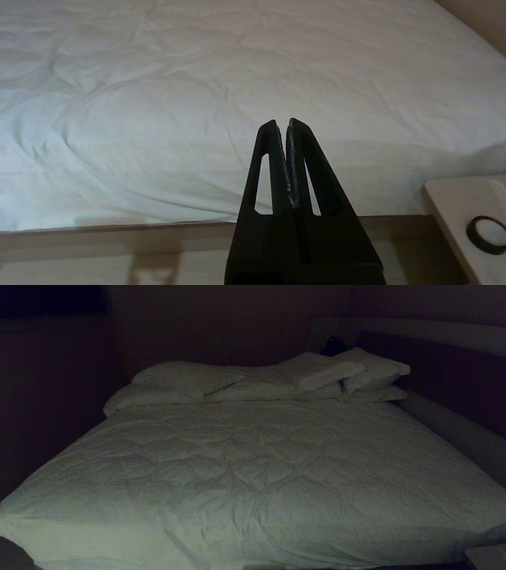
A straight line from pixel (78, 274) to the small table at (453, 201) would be 40.2 inches long.
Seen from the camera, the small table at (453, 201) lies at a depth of 19.0 inches.
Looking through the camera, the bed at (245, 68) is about 25.1 inches away.
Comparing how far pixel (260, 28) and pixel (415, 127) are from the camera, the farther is pixel (260, 28).
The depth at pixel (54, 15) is 34.8 inches.
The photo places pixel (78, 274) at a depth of 35.0 inches.
